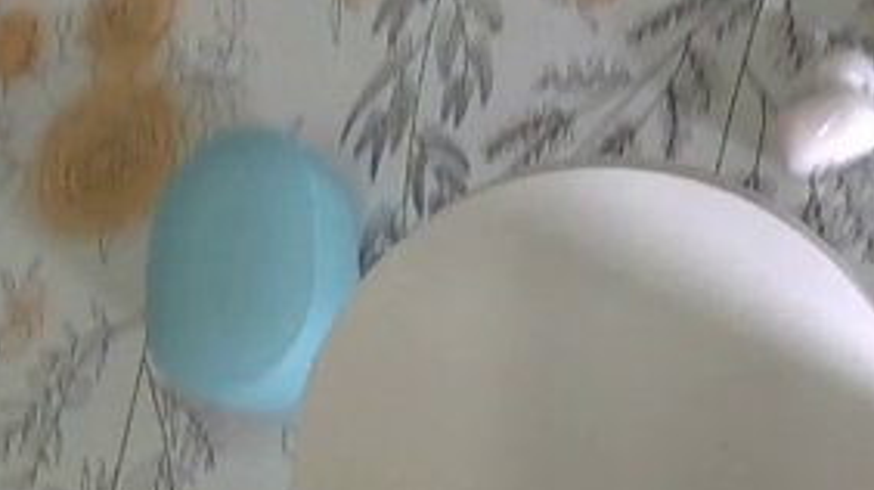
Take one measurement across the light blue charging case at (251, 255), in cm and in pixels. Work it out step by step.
Physical size ≈ 5.4 cm
Endpoints: (185, 392), (303, 150)
Apparent size = sqrt((303 - 185)^2 + (392 - 150)^2) = 269 px
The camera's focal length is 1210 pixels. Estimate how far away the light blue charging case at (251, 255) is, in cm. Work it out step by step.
Distance from the camera = focal length * physical size / apparent size = 1210 * 5.4 / 269 = 24.3 cm
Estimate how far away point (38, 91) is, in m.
0.318
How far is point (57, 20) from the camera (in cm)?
32.7
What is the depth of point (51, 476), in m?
0.267
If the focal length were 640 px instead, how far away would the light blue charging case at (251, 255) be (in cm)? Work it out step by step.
Distance from the camera = focal length * physical size / apparent size = 640 * 5.4 / 269 = 12.8 cm
